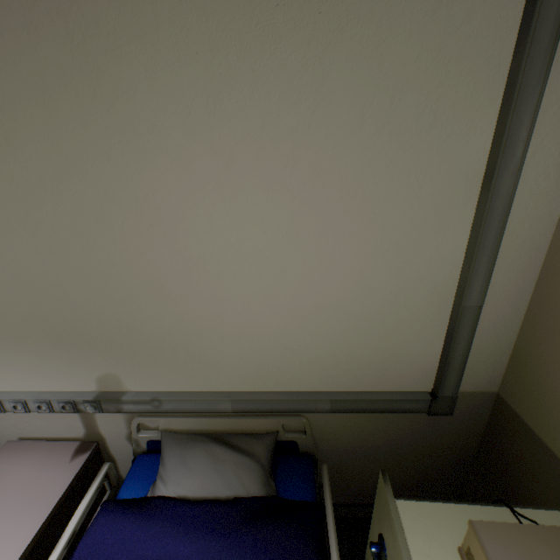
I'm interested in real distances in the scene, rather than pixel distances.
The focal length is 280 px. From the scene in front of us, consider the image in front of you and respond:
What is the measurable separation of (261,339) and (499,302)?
1.08 metres

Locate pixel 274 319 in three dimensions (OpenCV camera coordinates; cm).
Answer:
(-3, 18, 129)

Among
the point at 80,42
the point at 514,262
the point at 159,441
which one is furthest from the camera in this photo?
the point at 159,441

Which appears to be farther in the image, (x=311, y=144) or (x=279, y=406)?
(x=279, y=406)

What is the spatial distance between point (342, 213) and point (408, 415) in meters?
1.14

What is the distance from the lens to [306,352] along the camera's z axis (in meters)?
1.35

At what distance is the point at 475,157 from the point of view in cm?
102

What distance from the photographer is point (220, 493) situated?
125cm

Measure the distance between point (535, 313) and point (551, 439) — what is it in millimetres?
506

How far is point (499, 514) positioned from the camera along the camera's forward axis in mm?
750

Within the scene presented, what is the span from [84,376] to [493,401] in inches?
82.8

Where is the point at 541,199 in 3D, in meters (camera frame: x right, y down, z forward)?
(1.00, -0.31, 1.07)

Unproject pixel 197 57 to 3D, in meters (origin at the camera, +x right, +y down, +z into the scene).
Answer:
(-0.27, -0.73, 0.92)

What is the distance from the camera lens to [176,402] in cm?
142

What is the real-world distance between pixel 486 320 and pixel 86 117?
5.95ft

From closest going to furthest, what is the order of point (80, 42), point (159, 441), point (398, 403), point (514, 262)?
point (80, 42) → point (514, 262) → point (398, 403) → point (159, 441)

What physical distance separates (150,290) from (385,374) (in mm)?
1184

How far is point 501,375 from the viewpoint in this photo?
1384mm

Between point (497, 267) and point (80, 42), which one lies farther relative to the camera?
point (497, 267)

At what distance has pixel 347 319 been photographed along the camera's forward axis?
128 centimetres

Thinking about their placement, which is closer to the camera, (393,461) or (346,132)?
(346,132)

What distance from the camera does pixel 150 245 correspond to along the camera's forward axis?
1.16m

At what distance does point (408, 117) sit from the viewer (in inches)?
38.5
